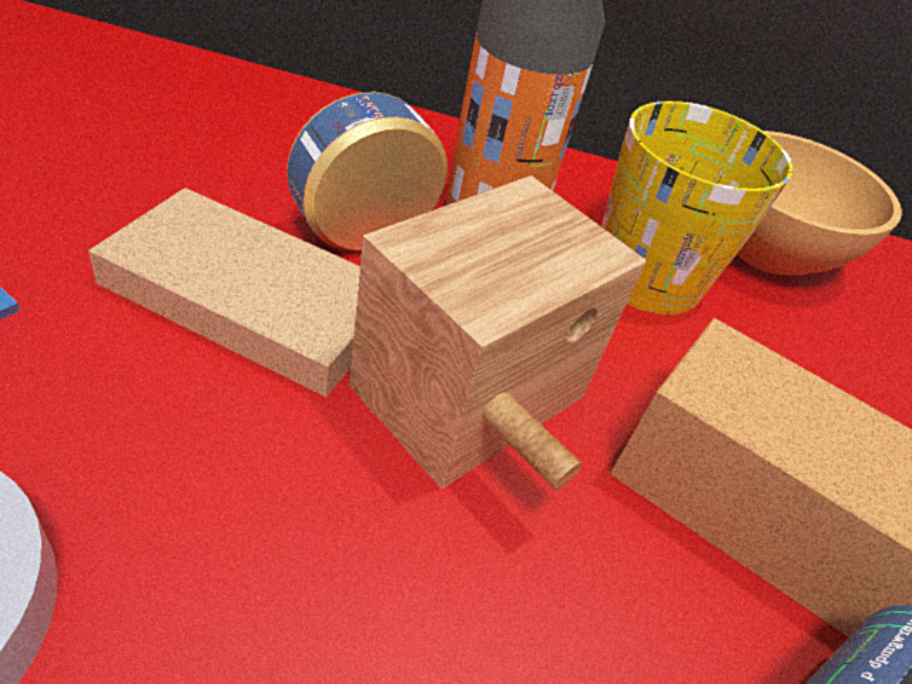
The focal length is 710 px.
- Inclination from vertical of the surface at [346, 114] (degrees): 68 deg
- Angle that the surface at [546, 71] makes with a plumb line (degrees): 1 deg
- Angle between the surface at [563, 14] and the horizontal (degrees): 64 deg
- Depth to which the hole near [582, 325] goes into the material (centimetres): 0.6 cm
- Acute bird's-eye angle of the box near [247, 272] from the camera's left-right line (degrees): 25 deg
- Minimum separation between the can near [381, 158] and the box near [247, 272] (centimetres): 1.0 cm
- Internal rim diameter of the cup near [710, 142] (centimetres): 8.5 cm
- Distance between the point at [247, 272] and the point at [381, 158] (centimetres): 9.1 cm
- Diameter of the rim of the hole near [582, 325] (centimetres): 1.8 cm
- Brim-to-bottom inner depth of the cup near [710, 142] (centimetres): 8.8 cm
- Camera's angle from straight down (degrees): 45 deg
